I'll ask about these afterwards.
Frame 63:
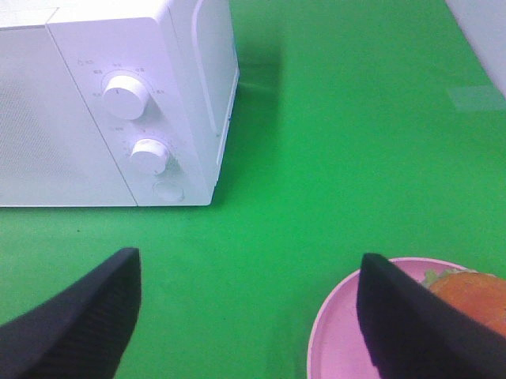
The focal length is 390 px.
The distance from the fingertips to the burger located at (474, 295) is 22 centimetres.
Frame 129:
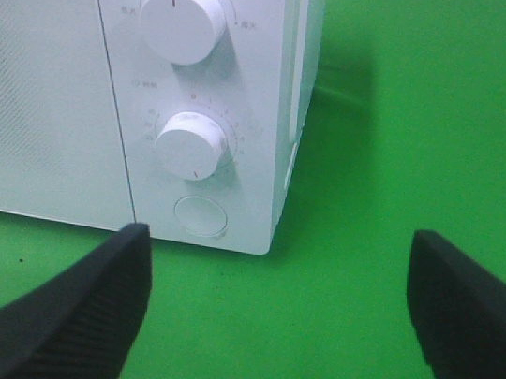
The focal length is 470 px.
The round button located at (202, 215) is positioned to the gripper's left.
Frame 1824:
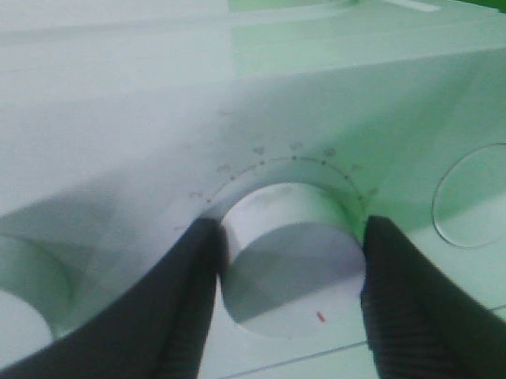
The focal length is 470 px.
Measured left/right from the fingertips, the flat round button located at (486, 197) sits 6 centimetres to the right.
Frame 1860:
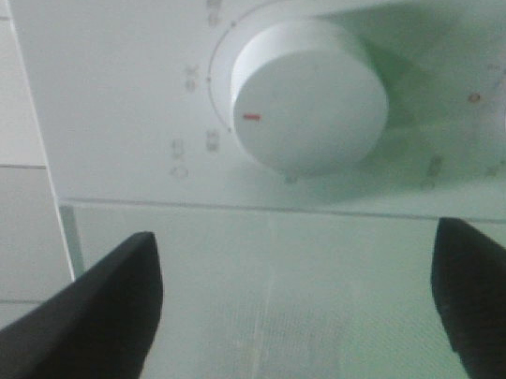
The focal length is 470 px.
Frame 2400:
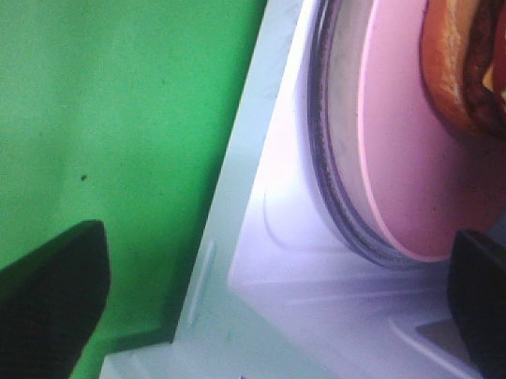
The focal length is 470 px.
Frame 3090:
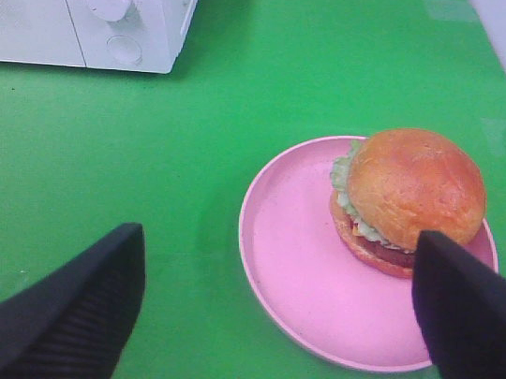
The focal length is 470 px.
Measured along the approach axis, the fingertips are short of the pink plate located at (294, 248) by 23 centimetres.
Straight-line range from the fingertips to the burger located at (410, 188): 22 centimetres.
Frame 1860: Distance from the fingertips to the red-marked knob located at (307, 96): 4 centimetres.
